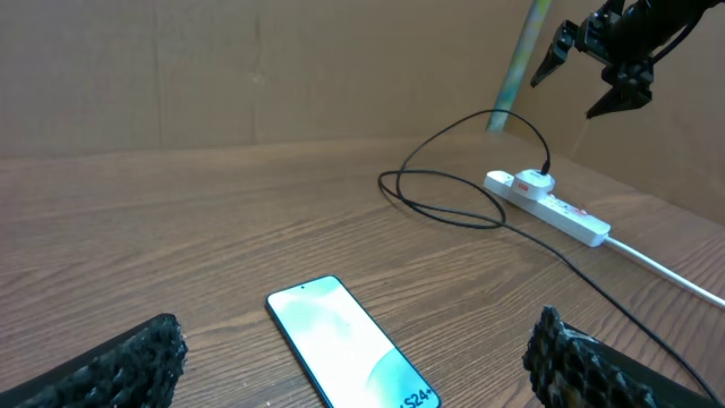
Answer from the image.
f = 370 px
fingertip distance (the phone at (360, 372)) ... 208 mm
